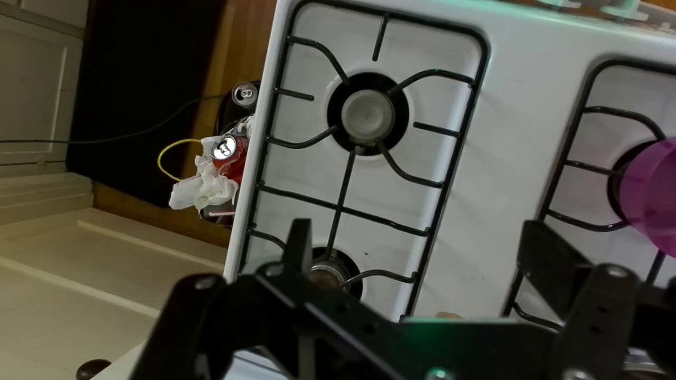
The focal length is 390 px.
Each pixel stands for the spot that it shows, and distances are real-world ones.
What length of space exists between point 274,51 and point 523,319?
1.389ft

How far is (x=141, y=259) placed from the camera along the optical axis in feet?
4.066

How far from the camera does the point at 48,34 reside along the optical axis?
4.459ft

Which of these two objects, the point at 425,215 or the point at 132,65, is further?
the point at 132,65

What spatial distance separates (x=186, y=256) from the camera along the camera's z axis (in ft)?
4.341

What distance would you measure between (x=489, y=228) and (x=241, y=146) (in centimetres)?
47.4

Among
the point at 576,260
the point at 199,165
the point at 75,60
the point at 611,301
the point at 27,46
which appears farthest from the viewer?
the point at 75,60

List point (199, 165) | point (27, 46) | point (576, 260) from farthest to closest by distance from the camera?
point (27, 46), point (199, 165), point (576, 260)

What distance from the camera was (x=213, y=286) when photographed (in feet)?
0.346

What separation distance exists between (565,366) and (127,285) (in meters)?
1.221

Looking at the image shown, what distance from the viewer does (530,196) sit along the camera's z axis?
42.9 centimetres

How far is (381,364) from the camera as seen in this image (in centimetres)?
7.2

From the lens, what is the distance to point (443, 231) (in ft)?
1.489

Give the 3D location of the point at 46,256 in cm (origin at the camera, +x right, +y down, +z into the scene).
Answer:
(-85.4, 18.8, 112.2)

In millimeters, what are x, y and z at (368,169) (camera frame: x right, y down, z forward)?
(34, -27, 482)

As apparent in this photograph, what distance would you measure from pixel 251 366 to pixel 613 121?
1.712 feet

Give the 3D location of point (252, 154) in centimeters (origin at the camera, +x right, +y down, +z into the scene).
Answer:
(-11.1, -4.7, 48.4)

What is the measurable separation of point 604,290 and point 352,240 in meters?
0.404

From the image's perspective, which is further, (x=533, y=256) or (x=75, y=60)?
(x=75, y=60)

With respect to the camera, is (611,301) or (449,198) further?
(449,198)

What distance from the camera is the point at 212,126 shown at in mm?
1452

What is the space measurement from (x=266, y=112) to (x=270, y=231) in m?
0.155

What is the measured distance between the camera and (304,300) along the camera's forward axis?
0.094 metres
